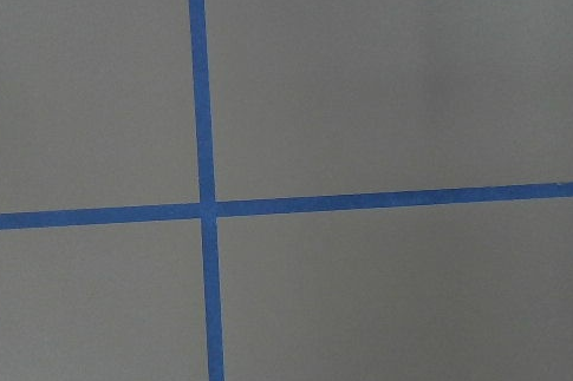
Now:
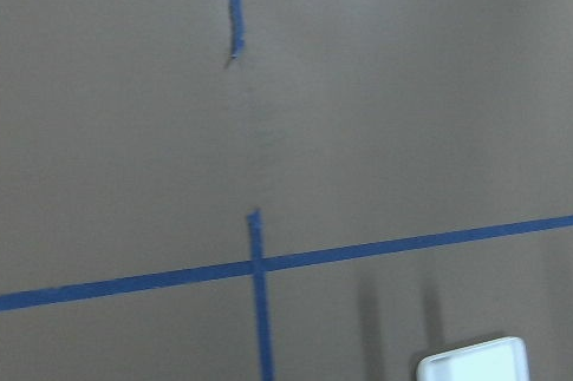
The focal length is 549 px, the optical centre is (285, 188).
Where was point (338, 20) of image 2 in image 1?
out of view
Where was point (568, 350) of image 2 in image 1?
out of view
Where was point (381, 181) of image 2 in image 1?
out of view
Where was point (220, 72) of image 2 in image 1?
out of view
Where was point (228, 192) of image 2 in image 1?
out of view
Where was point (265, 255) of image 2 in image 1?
out of view
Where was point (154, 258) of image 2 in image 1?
out of view
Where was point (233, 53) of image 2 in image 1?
out of view
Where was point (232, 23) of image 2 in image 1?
out of view
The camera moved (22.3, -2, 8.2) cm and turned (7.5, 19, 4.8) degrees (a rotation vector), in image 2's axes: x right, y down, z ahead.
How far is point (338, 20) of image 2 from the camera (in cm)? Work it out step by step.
Same point in image 1: out of view, so can't triangulate
Depth by eye ≈ 45.1 cm
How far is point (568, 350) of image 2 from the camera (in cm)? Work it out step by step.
Same point in image 1: out of view, so can't triangulate
Depth by eye ≈ 50.9 cm
